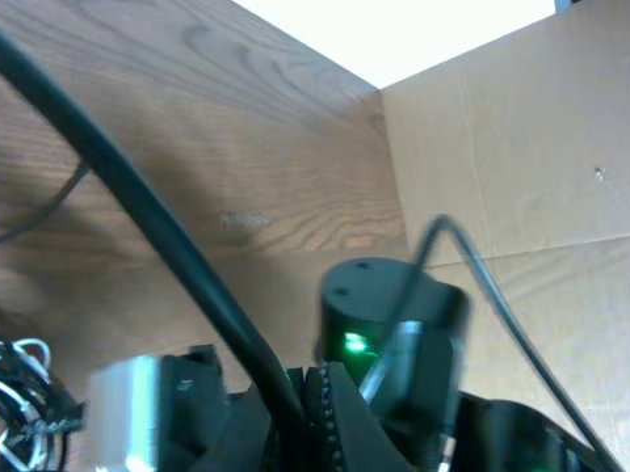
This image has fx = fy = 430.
**The spot at pixel [538, 331] is how far from the camera (centimetres)? Reply in plain English.**
79.1 centimeters.

**From the camera's viewpoint, is the spot at pixel [383, 295] closer in than the spot at pixel [303, 201]?**
Yes

**So how far is the spot at pixel [538, 331] from the spot at pixel [427, 150] (centimetres)? Reply in plain English.**
roughly 41.3 centimeters

